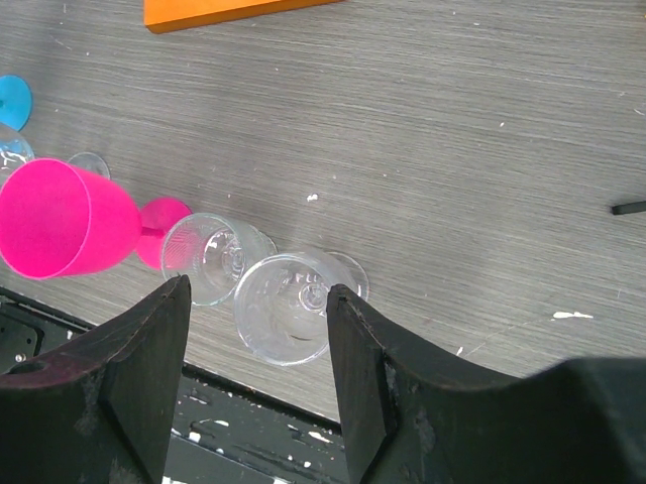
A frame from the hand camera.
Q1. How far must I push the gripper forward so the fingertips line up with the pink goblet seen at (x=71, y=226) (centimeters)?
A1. 15.1 cm.

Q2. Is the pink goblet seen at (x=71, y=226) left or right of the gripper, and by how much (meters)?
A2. Left by 0.154 m.

